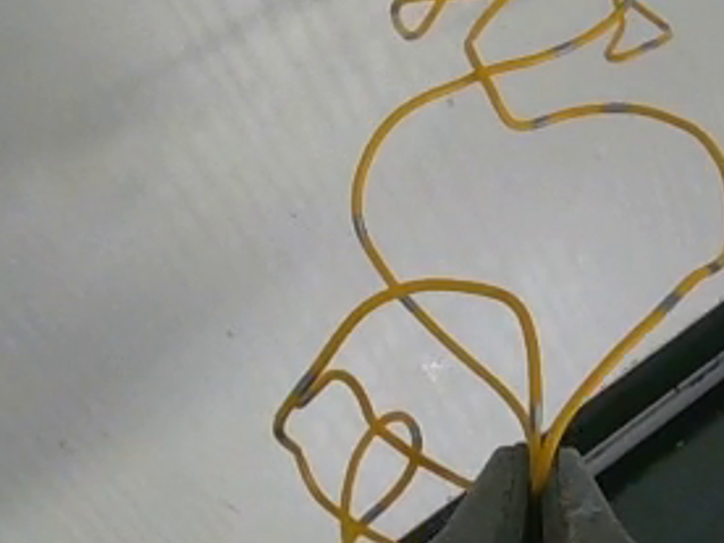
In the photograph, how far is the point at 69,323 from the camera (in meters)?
0.214

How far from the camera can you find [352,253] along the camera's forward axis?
9.17 inches

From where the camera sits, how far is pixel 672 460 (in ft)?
0.999

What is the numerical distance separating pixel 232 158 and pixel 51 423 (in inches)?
2.57

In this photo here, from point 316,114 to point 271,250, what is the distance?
3.0 centimetres

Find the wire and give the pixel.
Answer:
[541,205]

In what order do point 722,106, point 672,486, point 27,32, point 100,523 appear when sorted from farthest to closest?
point 672,486
point 722,106
point 100,523
point 27,32

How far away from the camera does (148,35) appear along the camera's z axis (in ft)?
0.649

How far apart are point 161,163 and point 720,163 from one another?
14.5 cm

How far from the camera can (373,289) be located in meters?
0.239

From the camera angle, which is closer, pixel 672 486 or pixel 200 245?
pixel 200 245

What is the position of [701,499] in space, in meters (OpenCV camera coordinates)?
(0.109, 0.074, 0.316)

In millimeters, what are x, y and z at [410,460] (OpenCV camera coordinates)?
(13, 48, 263)

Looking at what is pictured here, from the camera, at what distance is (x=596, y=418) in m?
0.288

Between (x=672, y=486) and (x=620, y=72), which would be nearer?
(x=620, y=72)

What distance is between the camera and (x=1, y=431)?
0.711 feet

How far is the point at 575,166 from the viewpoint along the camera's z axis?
0.248 m

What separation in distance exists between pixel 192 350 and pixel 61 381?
1.03 inches
